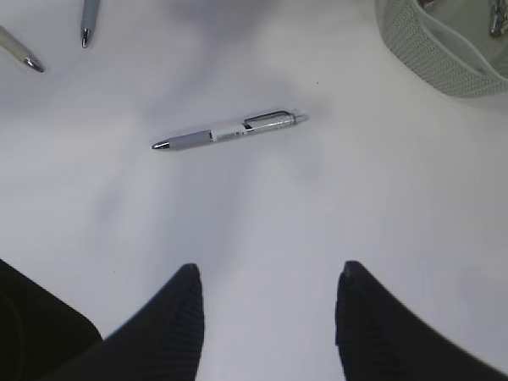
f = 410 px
How far do the fingertips need to slide left or right to match up with the blue-grey pen at (x=87, y=14), in centimeters?
My estimate is 16.0 centimetres left.
Along the approach direction, how far is the blue-grey pen at (x=87, y=14) past the fingertips, in centimeters?
Roughly 32.1 centimetres ahead of the tips.
